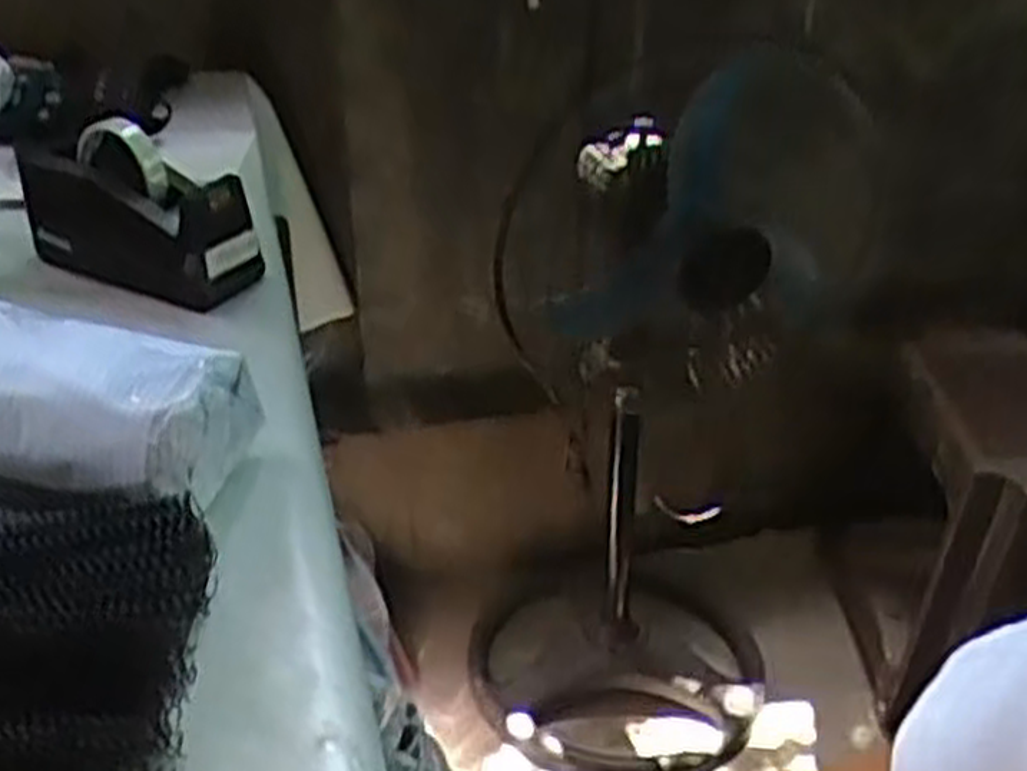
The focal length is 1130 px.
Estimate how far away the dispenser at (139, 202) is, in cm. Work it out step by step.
Endpoints: (18, 168), (261, 250)
Physical span ≈ 20.6 cm
Apparent span = √((261 − 18)² + (250 − 168)²) = 256 px
Depth = focal length × physical span ÷ apparent span = 1130 × 20.6 ÷ 256 = 90.9 cm
